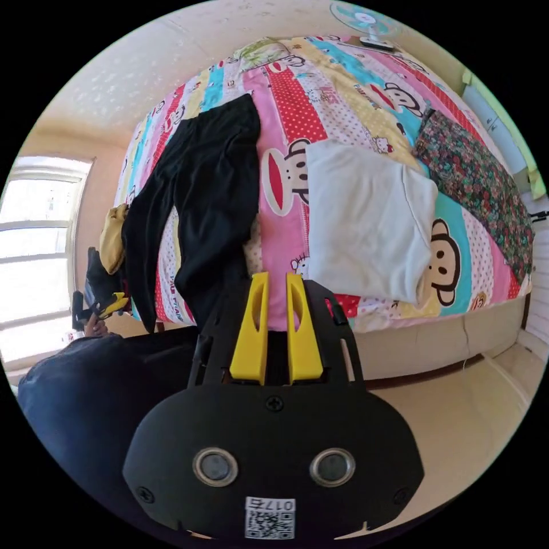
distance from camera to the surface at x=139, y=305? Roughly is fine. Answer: 487 millimetres.
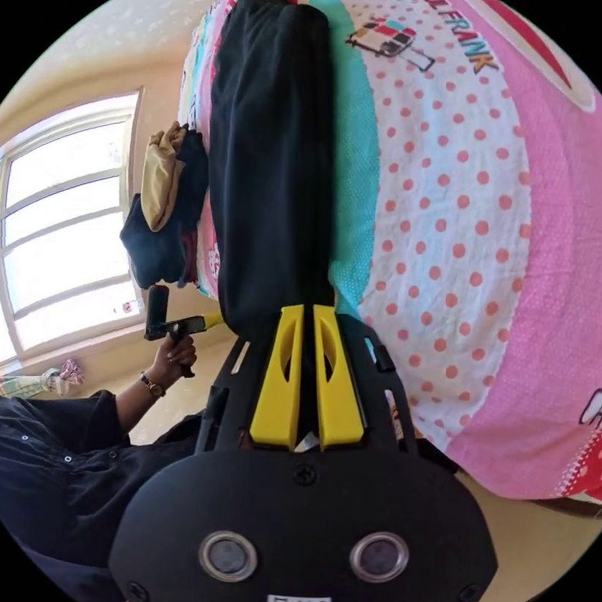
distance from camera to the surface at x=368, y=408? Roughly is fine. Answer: 65 millimetres.
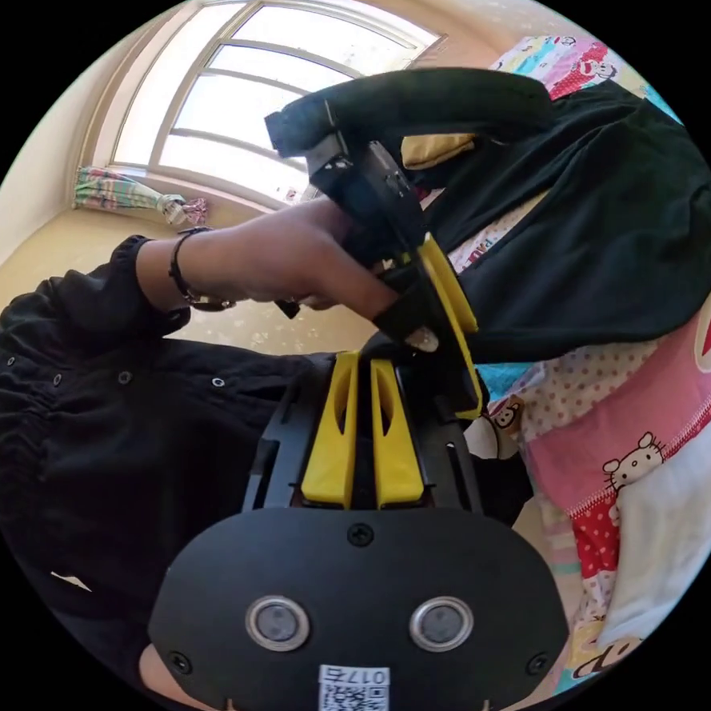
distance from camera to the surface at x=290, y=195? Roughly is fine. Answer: 1464 millimetres.
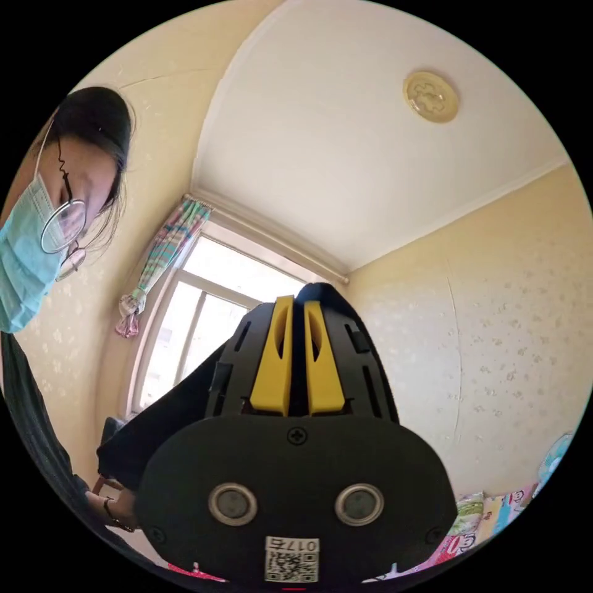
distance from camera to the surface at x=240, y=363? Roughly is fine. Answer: 74 millimetres.
